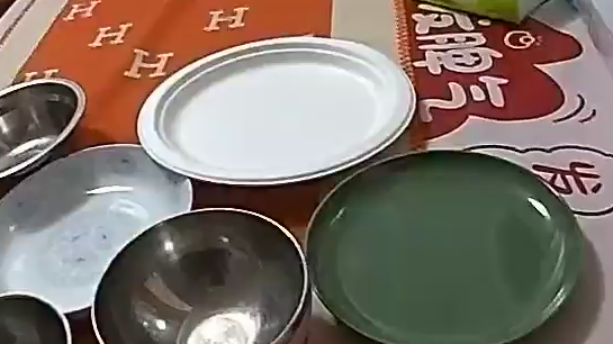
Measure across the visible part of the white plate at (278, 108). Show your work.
Real size ≈ 22.6 cm
Edges: (138, 130), (414, 94)
Size in pixels = √((414 - 138)² + (130 - 94)²) = 278 px
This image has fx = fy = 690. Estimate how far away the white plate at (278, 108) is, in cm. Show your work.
Depth = focal length · real size / size in pixels = 690 · 22.6 / 278 = 56.1 cm
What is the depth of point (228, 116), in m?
0.580
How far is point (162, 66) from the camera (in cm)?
68.0
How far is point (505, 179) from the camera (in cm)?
46.3
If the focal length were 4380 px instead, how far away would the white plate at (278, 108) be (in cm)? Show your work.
Depth = focal length · real size / size in pixels = 4380 · 22.6 / 278 = 356.1 cm
